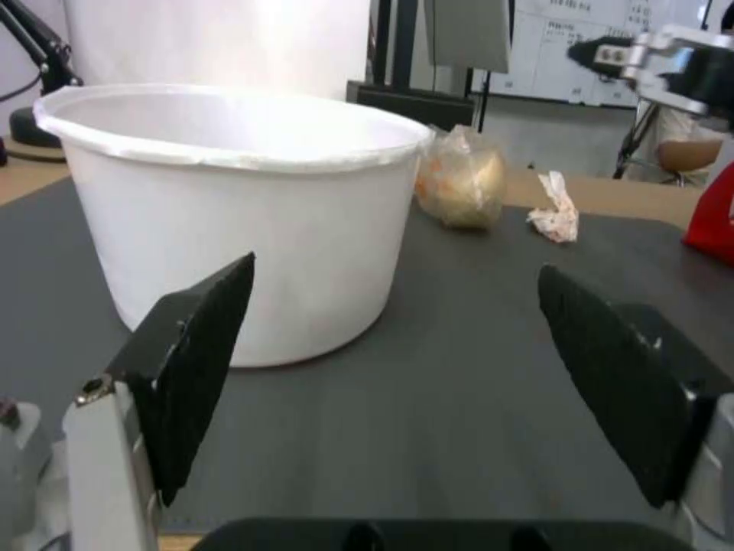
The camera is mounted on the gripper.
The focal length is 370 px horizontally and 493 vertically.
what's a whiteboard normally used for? It's for writing or drawing notes with markers that can be wiped off.
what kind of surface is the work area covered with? It's a tabletop covered with a dark grey mat.
How far is the bowl at 229,213 from where the picture was taken? Answer in cm. 14.0
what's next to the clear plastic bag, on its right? A crumpled whitish piece of tissue or wrapper is to the right of the bag.
Say how far point 496,69 is from the bowl at 229,213. Answer in cm. 179.6
Estimate depth: point 201,243. Answer in cm. 14.6
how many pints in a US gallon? 8 pints
